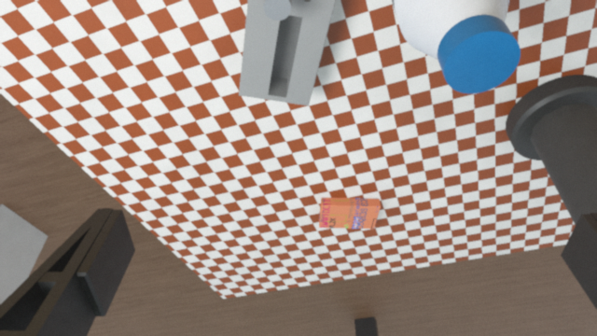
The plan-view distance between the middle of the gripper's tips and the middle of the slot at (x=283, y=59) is 9.3 centimetres.
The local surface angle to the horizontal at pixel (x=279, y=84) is 90°.
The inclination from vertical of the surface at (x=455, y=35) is 0°.
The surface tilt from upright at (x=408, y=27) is 23°.
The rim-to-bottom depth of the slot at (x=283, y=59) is 2.6 centimetres.
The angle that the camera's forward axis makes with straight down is 48°.
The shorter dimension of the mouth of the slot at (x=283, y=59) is 1.5 centimetres.
